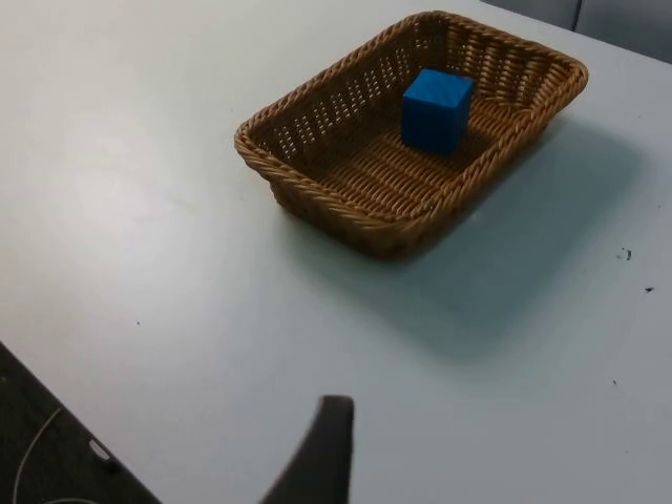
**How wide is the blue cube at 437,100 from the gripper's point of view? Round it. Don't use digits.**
six centimetres

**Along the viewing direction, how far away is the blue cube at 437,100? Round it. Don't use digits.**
fifty-seven centimetres

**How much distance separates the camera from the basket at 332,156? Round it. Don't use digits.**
sixty-one centimetres

